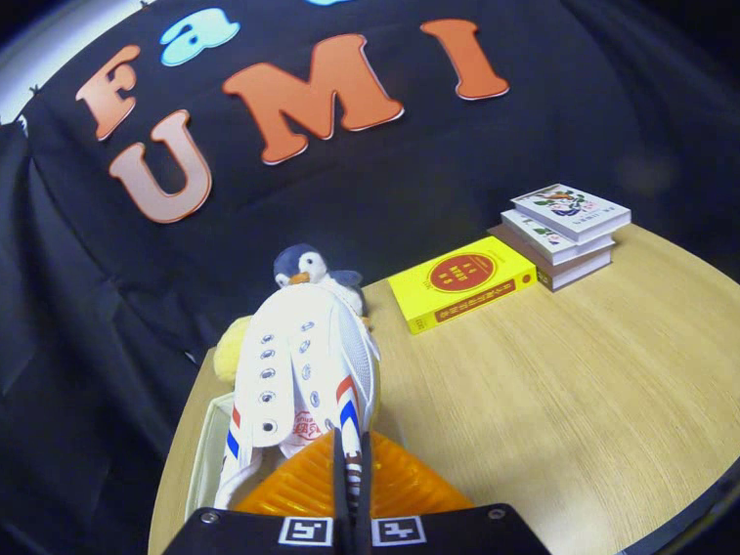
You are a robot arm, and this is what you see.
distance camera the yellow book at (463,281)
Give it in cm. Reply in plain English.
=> The camera is separated from the yellow book at (463,281) by 59.5 cm.
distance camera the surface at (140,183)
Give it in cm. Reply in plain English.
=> The camera is separated from the surface at (140,183) by 71.9 cm.
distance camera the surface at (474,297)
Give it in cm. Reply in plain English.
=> The camera is separated from the surface at (474,297) by 55.9 cm.
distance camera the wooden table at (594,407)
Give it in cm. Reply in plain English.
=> The camera is separated from the wooden table at (594,407) by 28.8 cm.
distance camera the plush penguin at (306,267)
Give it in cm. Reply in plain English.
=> The camera is separated from the plush penguin at (306,267) by 58.6 cm.
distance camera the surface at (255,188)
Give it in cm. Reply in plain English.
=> The camera is separated from the surface at (255,188) by 76.8 cm.
